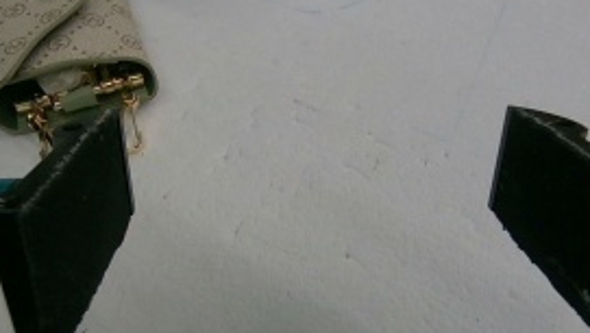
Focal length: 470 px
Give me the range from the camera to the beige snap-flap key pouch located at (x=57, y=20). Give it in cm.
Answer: 17.1 cm
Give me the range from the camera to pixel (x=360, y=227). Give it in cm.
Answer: 16.4 cm
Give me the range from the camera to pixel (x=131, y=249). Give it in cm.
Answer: 15.0 cm
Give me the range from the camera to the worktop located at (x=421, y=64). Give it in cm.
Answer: 22.8 cm
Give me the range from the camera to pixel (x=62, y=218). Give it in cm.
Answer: 7.5 cm
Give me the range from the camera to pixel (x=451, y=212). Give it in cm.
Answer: 17.2 cm
